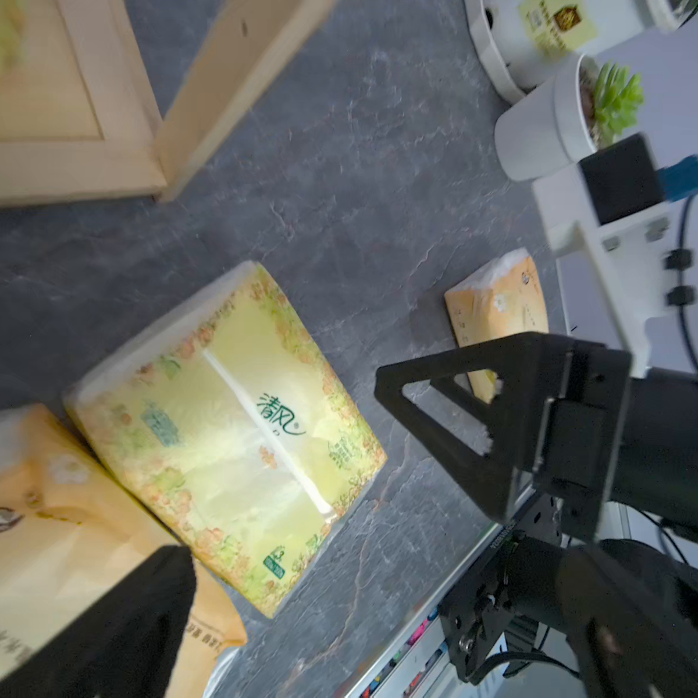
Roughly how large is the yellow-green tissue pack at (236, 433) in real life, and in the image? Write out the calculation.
True size ~ 12.6 cm
Endpoints: (153, 325), (322, 544)
Apparent size = sqrt((322 - 153)**2 + (544 - 325)**2) = 277 px
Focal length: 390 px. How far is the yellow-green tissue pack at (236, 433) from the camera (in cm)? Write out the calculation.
Distance from the camera = focal length * true size / apparent size = 390 * 12.6 / 277 = 17.7 cm
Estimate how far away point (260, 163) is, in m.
0.233
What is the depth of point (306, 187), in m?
0.253
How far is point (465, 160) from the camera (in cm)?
37.0
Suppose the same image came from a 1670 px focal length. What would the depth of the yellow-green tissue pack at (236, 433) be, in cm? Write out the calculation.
Distance from the camera = focal length * true size / apparent size = 1670 * 12.6 / 277 = 76.0 cm
